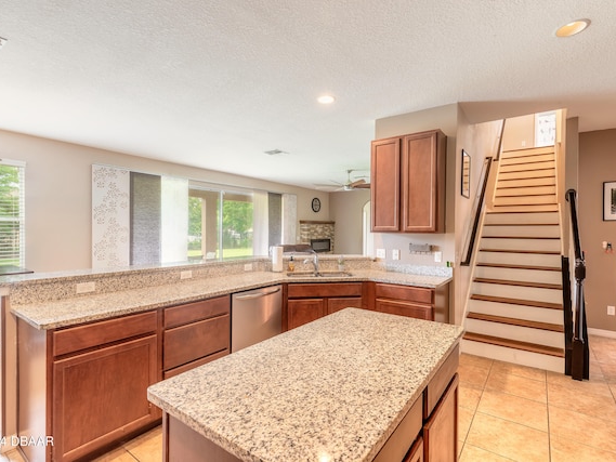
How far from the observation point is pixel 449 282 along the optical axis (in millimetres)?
3266

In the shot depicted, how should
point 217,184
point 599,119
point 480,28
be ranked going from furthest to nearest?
point 217,184
point 599,119
point 480,28

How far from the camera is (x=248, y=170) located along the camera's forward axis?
258 inches

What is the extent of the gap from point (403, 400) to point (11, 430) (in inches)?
105

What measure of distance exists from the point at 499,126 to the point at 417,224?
171 inches

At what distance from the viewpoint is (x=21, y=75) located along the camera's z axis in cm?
256

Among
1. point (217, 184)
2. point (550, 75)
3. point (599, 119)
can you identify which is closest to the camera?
point (550, 75)

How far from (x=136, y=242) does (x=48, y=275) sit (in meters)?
2.97

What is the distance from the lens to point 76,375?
183 centimetres

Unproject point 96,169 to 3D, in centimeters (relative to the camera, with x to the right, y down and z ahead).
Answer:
(-315, -92, 474)

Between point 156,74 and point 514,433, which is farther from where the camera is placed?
point 156,74

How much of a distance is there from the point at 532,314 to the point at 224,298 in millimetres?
3348

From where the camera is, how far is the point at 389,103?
123 inches

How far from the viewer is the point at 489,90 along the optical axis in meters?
2.81

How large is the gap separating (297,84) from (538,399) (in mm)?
3341

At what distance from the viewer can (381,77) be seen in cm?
257

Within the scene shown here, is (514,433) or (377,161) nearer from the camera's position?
(514,433)

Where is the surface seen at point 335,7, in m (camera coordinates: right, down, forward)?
(0.15, -1.26, 1.76)

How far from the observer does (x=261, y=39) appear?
207 centimetres

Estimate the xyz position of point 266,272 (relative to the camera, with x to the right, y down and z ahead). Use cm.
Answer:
(-49, 49, 375)

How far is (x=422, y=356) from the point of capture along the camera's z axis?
122 cm

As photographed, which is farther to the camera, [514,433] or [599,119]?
[599,119]

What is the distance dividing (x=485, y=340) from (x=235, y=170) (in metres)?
5.28
